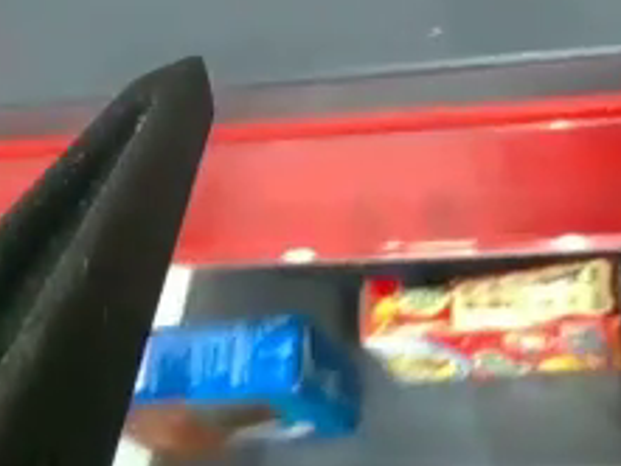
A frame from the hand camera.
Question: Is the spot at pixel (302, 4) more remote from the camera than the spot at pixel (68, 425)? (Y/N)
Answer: Y.

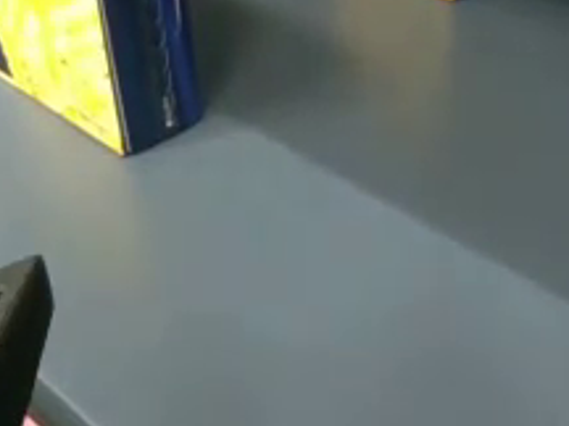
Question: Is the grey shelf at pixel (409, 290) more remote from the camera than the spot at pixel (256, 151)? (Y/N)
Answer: N.

